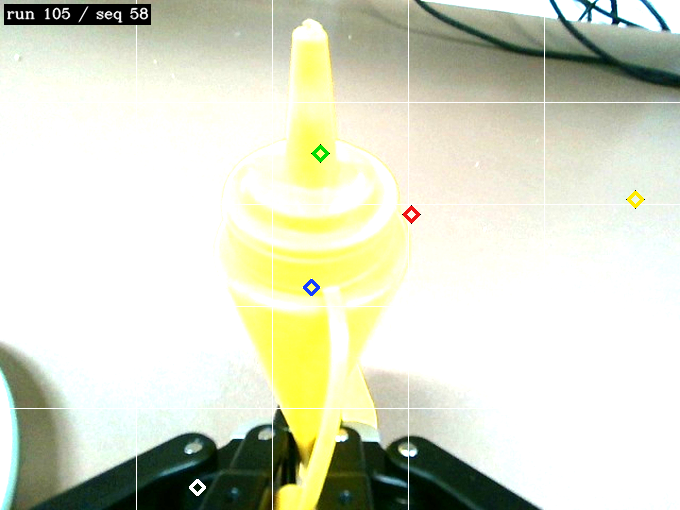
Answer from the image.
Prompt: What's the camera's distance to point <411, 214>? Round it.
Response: 27 centimeters

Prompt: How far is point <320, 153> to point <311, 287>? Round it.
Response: 3 centimeters

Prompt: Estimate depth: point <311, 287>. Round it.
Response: 10 centimeters

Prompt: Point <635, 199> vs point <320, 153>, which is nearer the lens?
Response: Point <320, 153>

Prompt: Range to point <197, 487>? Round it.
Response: 10 centimeters

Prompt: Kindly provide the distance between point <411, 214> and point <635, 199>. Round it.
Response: 16 centimeters

